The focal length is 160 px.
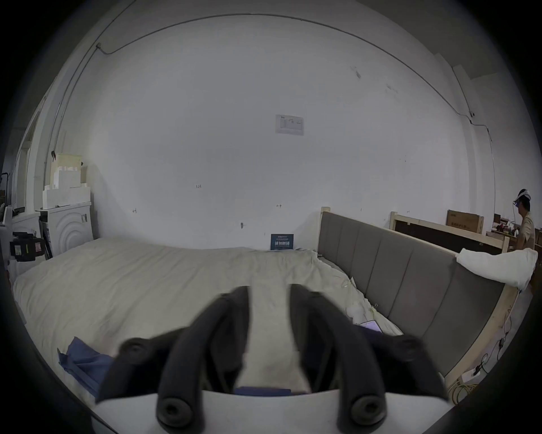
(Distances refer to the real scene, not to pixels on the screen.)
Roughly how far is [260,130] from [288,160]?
0.32 metres

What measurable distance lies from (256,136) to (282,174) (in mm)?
347

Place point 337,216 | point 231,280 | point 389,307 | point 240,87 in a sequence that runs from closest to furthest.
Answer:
point 389,307
point 231,280
point 337,216
point 240,87

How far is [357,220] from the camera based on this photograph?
2.324 feet

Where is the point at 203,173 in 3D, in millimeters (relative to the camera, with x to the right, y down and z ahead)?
(-503, -323, 1089)

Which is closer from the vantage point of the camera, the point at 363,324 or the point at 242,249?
the point at 363,324

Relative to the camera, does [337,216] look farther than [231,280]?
Yes

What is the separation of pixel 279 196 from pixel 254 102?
0.78 meters

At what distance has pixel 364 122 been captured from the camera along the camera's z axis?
114.3cm

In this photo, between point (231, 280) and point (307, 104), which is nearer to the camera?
point (231, 280)

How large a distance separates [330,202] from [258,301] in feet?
3.09

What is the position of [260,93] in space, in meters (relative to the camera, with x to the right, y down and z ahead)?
(-0.082, -0.991, 1.031)

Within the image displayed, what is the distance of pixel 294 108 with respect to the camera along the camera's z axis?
1079 mm

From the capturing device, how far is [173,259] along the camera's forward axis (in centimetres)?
85.2

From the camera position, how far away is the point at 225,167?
1.10 meters

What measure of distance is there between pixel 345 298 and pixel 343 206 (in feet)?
2.79

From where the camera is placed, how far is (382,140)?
1183mm

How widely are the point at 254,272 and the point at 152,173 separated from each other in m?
1.11

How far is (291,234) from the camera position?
1.23m

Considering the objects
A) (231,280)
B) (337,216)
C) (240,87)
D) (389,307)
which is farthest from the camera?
(240,87)

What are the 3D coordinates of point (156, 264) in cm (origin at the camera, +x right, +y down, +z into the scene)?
(-66.7, 27.0, 75.2)

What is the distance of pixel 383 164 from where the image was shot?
122.0cm

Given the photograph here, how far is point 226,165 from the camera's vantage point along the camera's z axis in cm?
110.0
